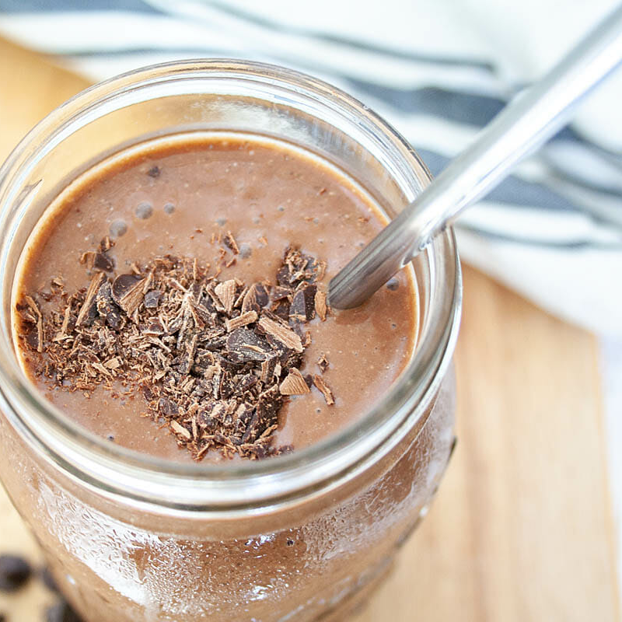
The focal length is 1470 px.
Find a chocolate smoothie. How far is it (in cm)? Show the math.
Location: (207, 300)
Endpoints: (16, 286), (414, 314)
Size in the image = √((414 - 16)² + (314 - 286)²) = 399 px
Real size ≈ 6.2 cm
Distance = focal length · real size / size in the image = 1470 · 6.2 / 399 = 22.8 cm
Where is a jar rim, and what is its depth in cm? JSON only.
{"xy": [201, 476], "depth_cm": 19.9}
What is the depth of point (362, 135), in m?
0.24
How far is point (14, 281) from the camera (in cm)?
23.7
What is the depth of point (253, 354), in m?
0.22
